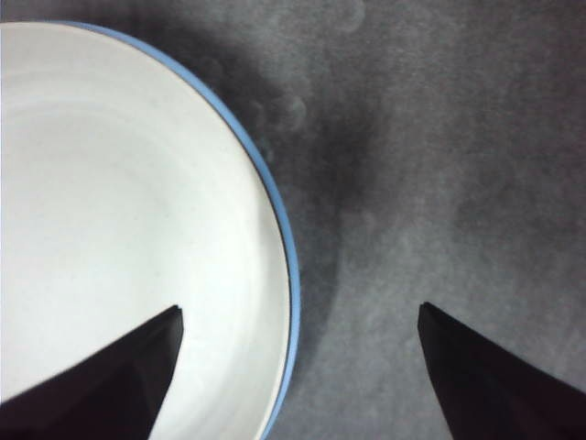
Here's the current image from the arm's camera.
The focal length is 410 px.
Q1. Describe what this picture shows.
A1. A white round dish with a blue rim sits on a mottled dark grey surface, with two dark gripper fingers reaching in from the bottom edge.

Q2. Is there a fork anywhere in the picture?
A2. No, there is no fork in the picture.

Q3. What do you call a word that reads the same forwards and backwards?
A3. A palindrome

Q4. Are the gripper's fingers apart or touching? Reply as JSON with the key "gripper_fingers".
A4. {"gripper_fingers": "apart"}

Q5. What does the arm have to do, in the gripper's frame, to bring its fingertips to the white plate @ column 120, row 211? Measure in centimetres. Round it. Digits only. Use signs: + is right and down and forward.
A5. -8, -1, +6

